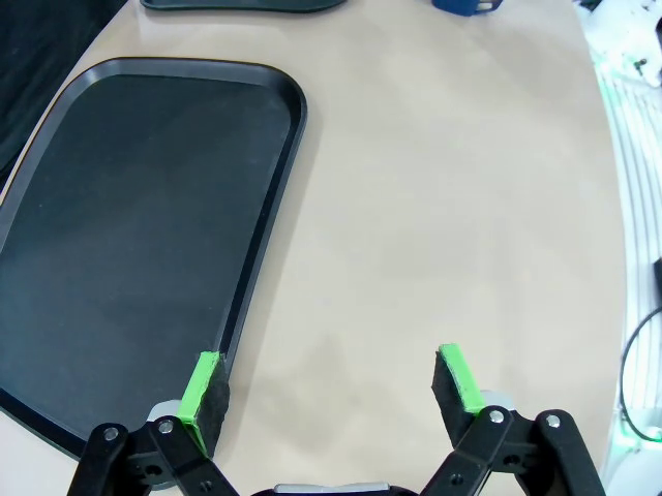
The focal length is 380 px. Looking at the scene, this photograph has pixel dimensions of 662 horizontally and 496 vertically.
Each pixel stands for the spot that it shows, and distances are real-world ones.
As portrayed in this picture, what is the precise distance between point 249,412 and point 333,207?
6.11 inches

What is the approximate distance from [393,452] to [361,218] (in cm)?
16.5

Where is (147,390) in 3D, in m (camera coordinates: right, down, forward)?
(-0.125, 0.092, 0.224)

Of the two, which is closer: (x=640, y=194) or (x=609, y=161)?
(x=609, y=161)

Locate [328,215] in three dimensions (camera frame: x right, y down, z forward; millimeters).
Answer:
(-1, -29, 269)

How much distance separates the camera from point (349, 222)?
0.268 meters

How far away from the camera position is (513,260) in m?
0.264

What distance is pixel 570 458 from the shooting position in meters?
0.071

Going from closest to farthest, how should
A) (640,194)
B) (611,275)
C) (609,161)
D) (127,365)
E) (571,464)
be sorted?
(571,464) → (127,365) → (611,275) → (609,161) → (640,194)

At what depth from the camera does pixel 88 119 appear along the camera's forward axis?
28.9 centimetres

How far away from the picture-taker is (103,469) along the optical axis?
2.83 inches

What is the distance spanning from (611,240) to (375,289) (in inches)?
9.00

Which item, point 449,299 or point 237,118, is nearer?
point 449,299

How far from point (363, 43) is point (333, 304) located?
251 mm

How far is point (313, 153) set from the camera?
28.3 cm

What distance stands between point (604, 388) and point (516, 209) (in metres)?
0.169

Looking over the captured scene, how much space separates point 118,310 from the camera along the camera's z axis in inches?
9.43

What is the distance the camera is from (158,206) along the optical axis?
0.866ft

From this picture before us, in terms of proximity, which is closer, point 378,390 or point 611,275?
point 378,390

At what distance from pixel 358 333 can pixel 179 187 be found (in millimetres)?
172

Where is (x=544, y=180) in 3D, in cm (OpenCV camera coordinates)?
(18.7, -6.6, 28.6)

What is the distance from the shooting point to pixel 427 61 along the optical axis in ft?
1.049

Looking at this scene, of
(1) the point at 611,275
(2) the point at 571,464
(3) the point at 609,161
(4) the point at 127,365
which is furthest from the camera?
(3) the point at 609,161
